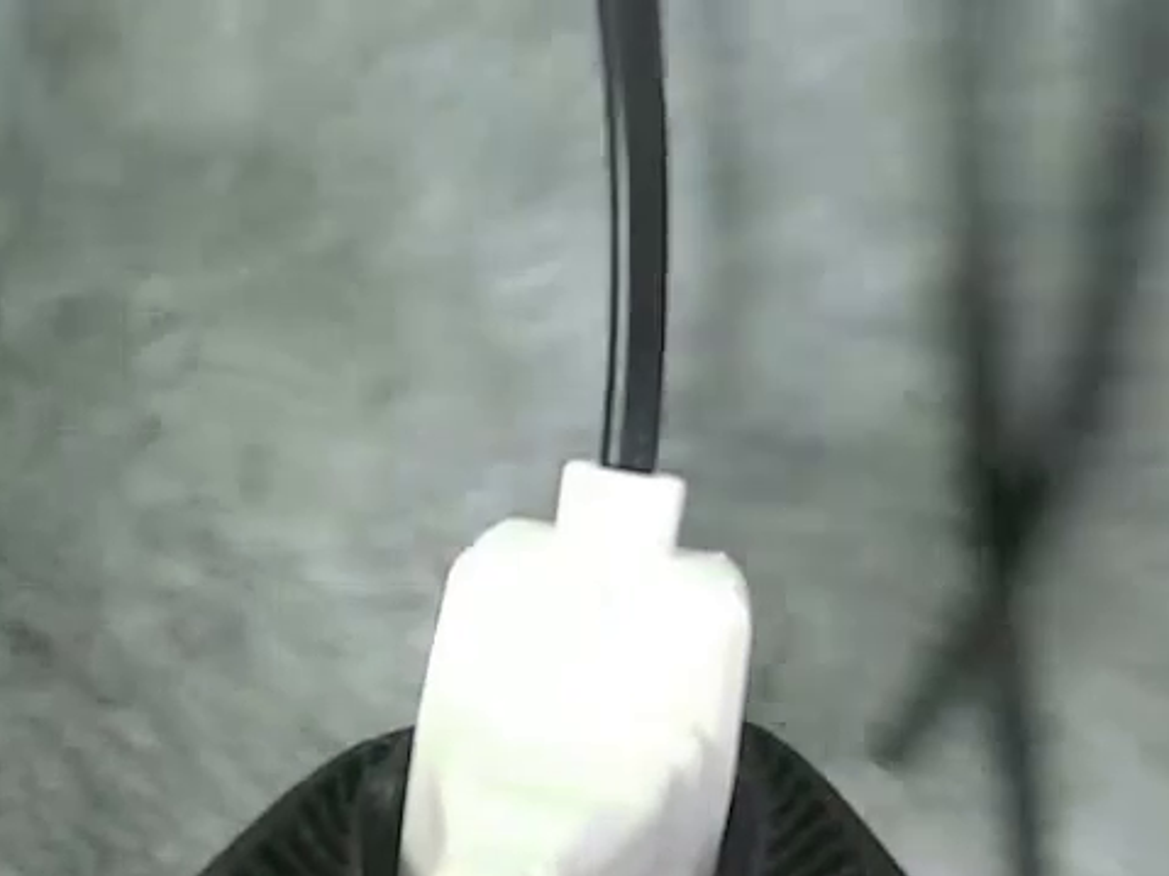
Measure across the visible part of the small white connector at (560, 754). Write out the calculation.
True size ≈ 3.3 cm
Opposite edges: (418, 726), (729, 789)
Apparent size = √((729 − 418)² + (789 − 726)²) = 317 px
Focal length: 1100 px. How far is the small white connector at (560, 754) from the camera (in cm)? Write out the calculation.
Distance from the camera = focal length × true size / apparent size = 1100 × 3.3 / 317 = 11.5 cm
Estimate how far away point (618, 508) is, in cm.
11.2
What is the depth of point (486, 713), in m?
0.111
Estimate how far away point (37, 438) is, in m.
0.143
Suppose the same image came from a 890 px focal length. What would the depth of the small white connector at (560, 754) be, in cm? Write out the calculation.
Distance from the camera = focal length × true size / apparent size = 890 × 3.3 / 317 = 9.3 cm
